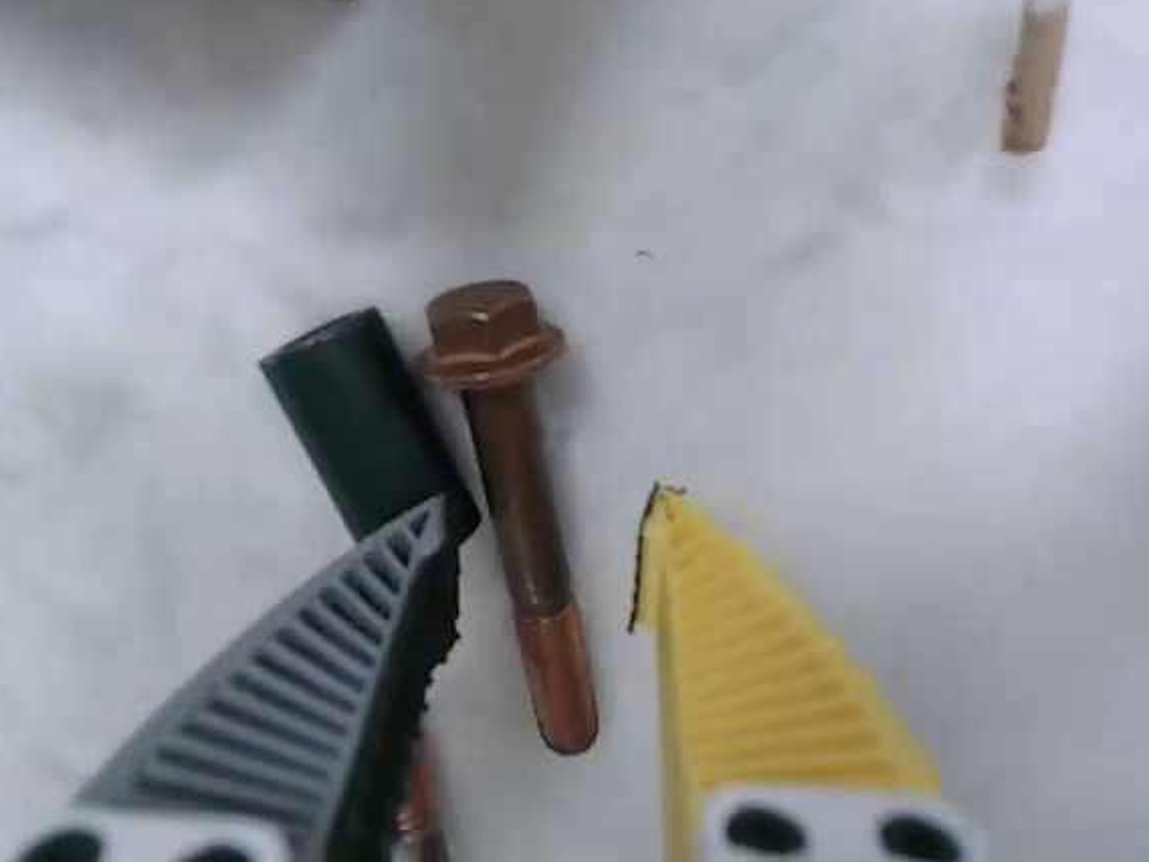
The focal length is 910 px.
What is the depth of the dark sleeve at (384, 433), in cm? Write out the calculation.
True span: about 1.8 cm
Endpoints: (315, 469), (430, 411)
Span in the image = sqrt((430 - 315)^2 + (469 - 411)^2) = 129 px
Distance from the camera = focal length * true span / span in the image = 910 * 1.8 / 129 = 12.7 cm
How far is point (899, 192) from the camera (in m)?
0.12
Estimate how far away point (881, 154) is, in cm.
12.4
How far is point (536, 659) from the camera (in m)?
0.14
